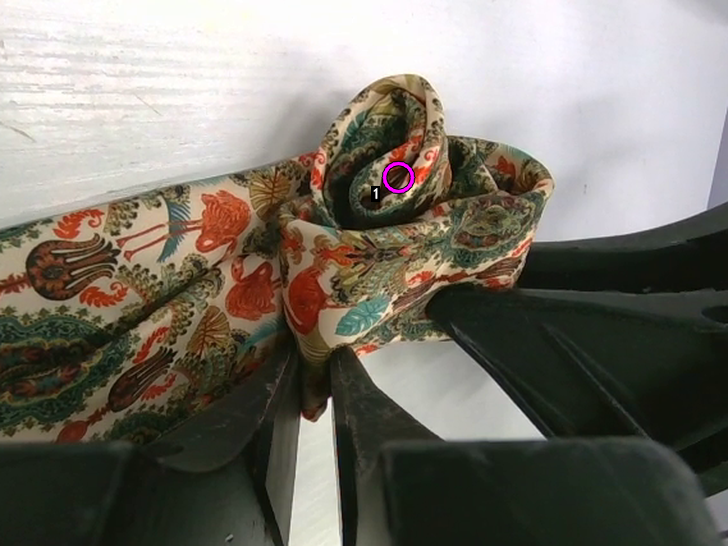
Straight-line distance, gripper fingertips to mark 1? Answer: 5.6 centimeters
